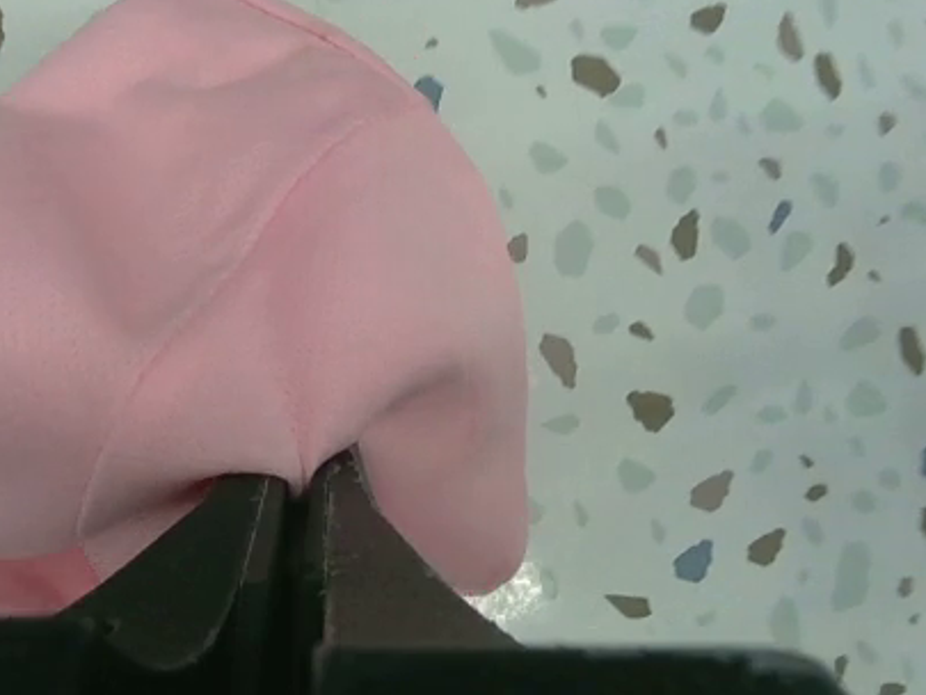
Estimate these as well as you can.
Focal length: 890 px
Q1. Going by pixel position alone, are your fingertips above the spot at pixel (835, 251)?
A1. No

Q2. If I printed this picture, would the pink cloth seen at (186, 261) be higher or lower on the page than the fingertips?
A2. Higher

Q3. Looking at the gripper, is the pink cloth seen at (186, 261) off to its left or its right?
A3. Left

